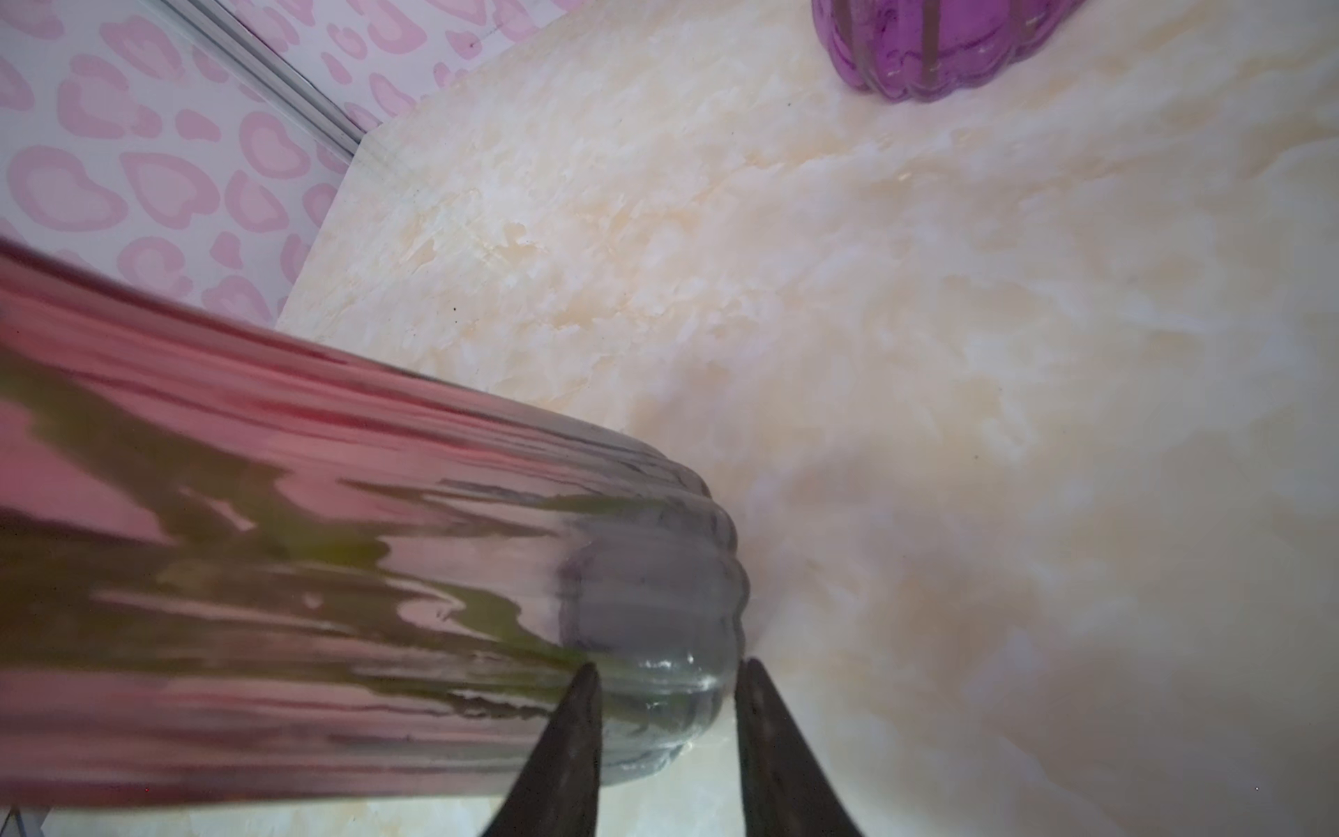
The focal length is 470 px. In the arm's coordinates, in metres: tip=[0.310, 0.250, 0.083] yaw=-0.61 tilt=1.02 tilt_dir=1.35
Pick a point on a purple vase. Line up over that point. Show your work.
Purple vase: at (904, 47)
Where the gripper would land: (777, 676)
Error right in the picture ≈ 0.081 m
Error up in the picture ≈ 0.205 m
Picture right, in the arm's axes = (cos(yaw), sin(yaw)) = (cos(-0.61), sin(-0.61)) = (0.820, -0.573)
Picture up, in the arm's axes = (-sin(yaw), cos(yaw)) = (0.573, 0.820)
Move = error right · picture right + error up · picture up = 0.081 · (0.820, -0.573) + 0.205 · (0.573, 0.820) = (0.184, 0.122) m
Goal = tip + move = (0.310, 0.250) + (0.184, 0.122) = (0.494, 0.372) m
Length of the move = √(0.184² + 0.122²) = 0.221 m
Lined up before the move (within 0.02 m)? 0.221 ≥ 0.02, so no
